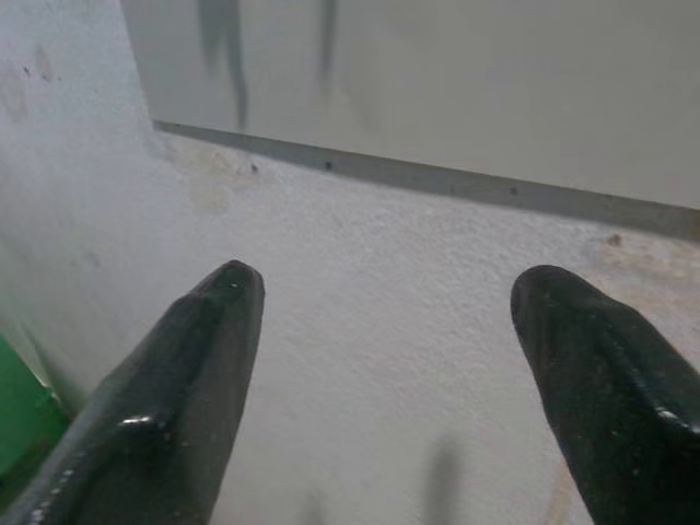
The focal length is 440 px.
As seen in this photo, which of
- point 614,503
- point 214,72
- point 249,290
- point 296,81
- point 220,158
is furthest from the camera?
point 220,158

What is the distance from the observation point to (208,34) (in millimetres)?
250

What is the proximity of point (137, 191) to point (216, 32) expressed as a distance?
21.0 cm

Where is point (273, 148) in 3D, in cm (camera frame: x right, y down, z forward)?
(-4.4, -6.4, 25.9)

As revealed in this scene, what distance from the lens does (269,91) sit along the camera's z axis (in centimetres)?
23.7

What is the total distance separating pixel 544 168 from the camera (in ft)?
0.526

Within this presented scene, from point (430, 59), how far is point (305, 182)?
0.107m

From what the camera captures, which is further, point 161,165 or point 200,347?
point 161,165

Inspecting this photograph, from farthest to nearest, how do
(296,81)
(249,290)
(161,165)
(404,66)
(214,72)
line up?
(161,165)
(214,72)
(296,81)
(404,66)
(249,290)

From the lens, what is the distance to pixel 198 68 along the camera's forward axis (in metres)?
0.269

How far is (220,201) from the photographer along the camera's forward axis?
0.320m

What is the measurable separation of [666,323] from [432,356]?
0.380 feet

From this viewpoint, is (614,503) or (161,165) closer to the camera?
(614,503)

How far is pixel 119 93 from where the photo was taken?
34.8 cm

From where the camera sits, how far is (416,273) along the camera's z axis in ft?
0.750

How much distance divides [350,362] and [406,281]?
0.094 metres

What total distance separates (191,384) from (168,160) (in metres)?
0.319

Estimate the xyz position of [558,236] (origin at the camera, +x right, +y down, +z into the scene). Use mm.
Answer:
(81, -8, 170)

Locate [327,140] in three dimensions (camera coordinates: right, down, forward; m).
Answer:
(-0.011, -0.060, 0.226)

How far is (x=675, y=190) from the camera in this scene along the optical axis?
13.7 cm

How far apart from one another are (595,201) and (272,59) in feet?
0.541

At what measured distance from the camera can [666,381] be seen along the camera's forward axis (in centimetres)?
6.1
